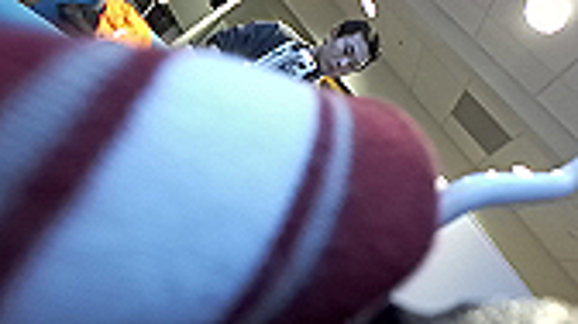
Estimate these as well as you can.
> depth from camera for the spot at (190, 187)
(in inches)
2.6
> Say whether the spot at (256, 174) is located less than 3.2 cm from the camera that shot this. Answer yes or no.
no
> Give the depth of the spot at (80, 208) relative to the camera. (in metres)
0.060
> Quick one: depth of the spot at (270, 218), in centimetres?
6.9
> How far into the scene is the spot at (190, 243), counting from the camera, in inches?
2.6
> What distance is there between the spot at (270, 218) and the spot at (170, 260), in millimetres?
22
